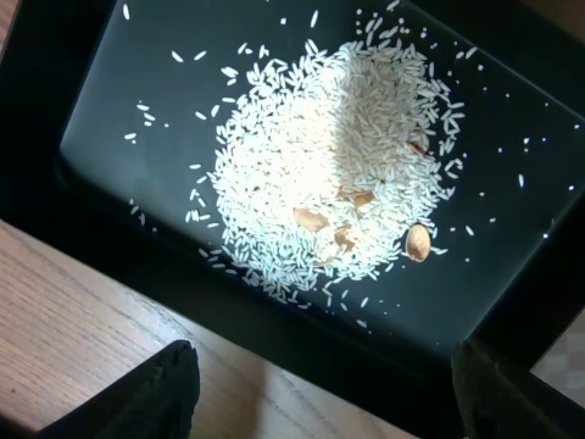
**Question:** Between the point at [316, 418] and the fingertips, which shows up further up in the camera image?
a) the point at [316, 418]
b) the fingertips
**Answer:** b)

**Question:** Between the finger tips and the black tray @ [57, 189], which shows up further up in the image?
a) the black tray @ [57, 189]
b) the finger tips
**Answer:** a)

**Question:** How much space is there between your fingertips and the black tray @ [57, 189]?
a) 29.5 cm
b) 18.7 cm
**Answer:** b)

